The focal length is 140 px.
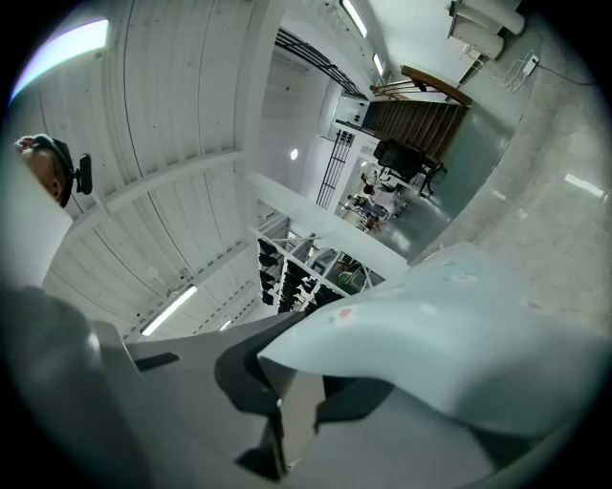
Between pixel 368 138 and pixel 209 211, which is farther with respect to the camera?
pixel 368 138

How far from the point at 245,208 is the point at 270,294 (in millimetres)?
1616

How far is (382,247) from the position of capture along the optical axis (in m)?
1.51

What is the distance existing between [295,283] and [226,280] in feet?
8.50

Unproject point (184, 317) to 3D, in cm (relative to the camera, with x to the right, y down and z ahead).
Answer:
(-283.0, 167.4, 248.6)

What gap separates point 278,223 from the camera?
1828 millimetres

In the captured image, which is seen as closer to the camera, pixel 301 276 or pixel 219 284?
pixel 301 276

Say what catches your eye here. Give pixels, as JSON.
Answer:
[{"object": "tablecloth", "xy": [460, 325]}]

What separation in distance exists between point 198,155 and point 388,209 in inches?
146.31

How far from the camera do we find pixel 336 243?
5.256 feet

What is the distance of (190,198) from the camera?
1555mm

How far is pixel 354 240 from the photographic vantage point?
4.985 feet

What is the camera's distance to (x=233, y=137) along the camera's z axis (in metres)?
1.53

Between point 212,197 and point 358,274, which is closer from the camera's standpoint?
point 358,274

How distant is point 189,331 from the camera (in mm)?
2874

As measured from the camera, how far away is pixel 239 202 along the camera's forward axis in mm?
2298

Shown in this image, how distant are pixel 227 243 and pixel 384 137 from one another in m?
3.64

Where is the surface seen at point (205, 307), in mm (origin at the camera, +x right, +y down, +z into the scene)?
(-2619, 1597, 3048)
